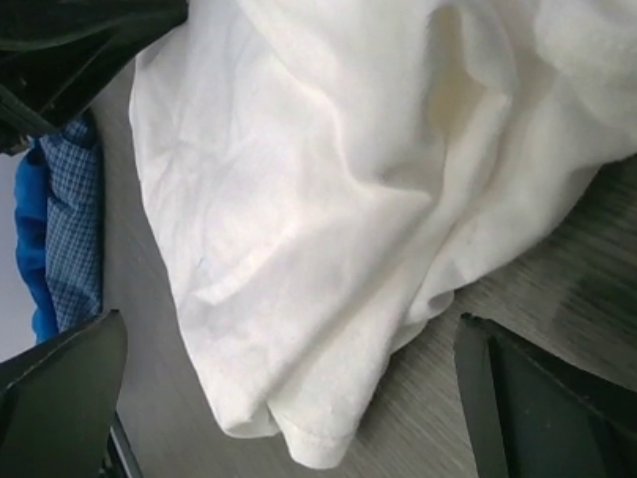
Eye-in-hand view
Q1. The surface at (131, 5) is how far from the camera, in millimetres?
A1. The surface at (131, 5) sits about 242 millimetres away.

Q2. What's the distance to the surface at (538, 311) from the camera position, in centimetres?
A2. The surface at (538, 311) sits about 15.6 centimetres away.

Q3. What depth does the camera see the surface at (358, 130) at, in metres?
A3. 0.149 metres.

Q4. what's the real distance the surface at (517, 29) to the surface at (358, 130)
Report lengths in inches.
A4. Estimated: 1.9 inches.

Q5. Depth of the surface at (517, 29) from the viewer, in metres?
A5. Depth: 0.108 metres.

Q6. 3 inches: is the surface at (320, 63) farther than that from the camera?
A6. Yes

